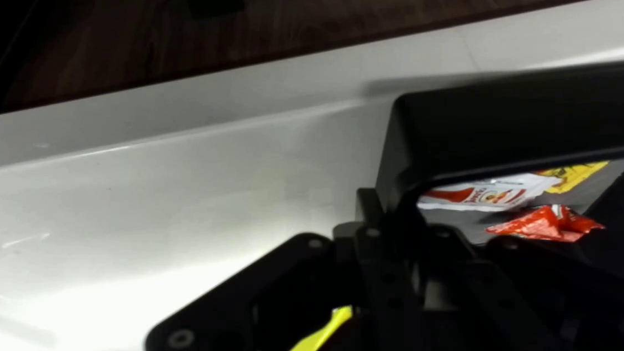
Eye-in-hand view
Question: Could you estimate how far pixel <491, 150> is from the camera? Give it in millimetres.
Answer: Estimated at 130 mm.

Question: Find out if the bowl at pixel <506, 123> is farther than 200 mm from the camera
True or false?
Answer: false

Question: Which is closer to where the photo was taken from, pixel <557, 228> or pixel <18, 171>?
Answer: Should be pixel <18, 171>.

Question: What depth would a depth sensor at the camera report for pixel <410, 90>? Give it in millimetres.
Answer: It's about 183 mm away.

